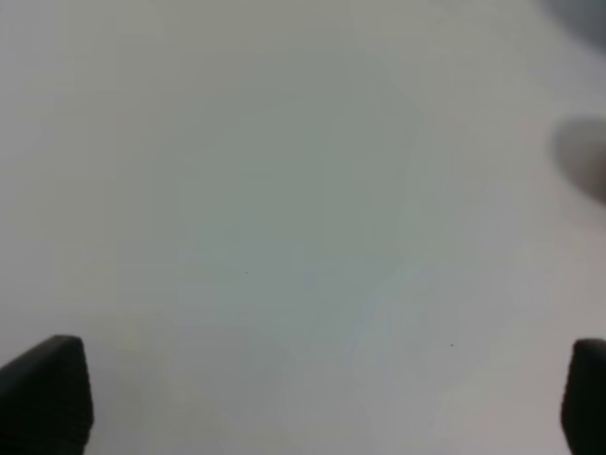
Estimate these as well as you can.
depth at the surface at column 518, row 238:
39.4 centimetres
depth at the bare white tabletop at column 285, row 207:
39.4 centimetres
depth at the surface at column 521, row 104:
46.1 centimetres
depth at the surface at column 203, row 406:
32.0 centimetres
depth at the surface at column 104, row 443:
30.7 centimetres
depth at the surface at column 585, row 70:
48.7 centimetres
